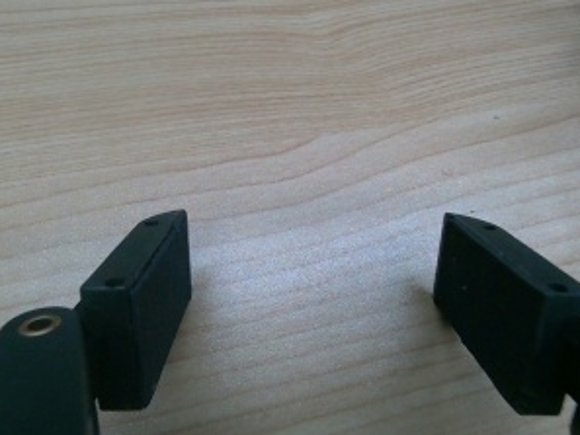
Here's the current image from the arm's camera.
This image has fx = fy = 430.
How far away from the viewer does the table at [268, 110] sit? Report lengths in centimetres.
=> The table at [268, 110] sits about 14.4 cm away.
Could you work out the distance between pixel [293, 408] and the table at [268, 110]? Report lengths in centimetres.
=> Around 9.3 cm.
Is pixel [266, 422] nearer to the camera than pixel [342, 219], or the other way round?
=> The nearer one is pixel [266, 422].
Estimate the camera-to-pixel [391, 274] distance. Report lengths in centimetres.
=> It's about 11.7 cm away.
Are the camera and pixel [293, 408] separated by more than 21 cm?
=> Nope.
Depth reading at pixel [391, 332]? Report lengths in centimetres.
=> It's 10.9 cm away.
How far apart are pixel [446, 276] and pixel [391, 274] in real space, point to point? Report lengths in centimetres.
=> I get 2.5 cm.
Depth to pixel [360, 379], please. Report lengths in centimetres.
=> 10.3 cm, roughly.
